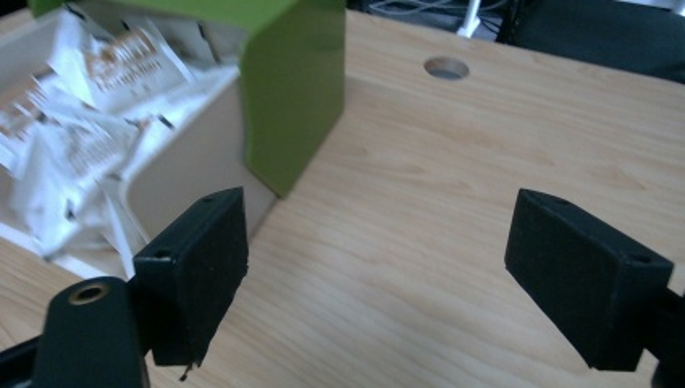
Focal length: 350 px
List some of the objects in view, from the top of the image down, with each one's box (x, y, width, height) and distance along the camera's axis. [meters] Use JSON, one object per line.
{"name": "black chair", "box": [498, 0, 187, 84], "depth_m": 0.759}
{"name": "white snack packet", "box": [123, 15, 93, 48], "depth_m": 0.221}
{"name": "white snack packet", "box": [48, 18, 144, 95], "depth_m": 0.204}
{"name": "white snack packet", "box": [120, 66, 119, 62], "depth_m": 0.196}
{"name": "white snack packet", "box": [11, 105, 128, 152], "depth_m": 0.166}
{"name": "white snack packet", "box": [118, 116, 56, 65], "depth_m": 0.193}

